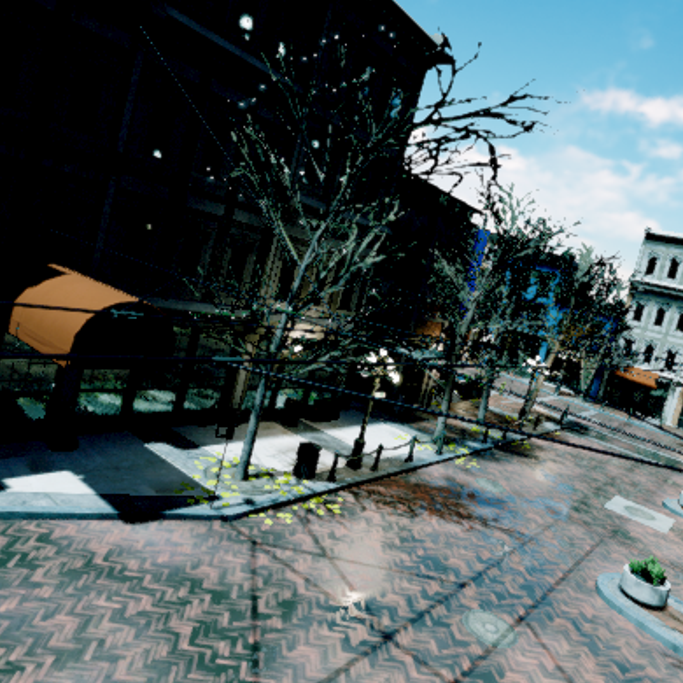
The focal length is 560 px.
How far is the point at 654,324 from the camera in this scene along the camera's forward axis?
138 feet

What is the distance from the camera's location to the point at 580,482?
21.2m

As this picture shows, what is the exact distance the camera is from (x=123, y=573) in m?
9.91

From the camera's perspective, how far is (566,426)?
30917 millimetres

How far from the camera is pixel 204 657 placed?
8402 millimetres

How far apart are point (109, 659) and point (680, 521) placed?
1915cm

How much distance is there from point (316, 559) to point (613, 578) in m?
7.47

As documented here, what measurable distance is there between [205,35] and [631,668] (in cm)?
1640

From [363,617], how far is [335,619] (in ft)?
1.77

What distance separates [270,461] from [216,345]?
12.7ft

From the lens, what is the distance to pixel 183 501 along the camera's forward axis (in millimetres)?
12501

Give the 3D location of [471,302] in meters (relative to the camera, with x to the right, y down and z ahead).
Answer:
(4.81, -1.44, 20.02)

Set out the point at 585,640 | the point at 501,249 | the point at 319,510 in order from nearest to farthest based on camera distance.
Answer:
the point at 585,640 < the point at 319,510 < the point at 501,249

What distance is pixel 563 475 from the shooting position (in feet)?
70.9

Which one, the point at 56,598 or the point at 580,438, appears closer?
the point at 56,598

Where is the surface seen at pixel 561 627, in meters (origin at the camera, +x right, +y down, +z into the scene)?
(4.42, 5.70, 11.06)

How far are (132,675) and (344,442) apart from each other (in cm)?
1154

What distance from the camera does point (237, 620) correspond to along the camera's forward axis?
932 cm

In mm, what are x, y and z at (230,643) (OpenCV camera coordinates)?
(-1620, 4523, 8784)

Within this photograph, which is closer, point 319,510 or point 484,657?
point 484,657

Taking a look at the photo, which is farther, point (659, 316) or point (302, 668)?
point (659, 316)

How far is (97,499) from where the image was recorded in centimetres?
1180

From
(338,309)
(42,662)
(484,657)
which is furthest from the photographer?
(338,309)
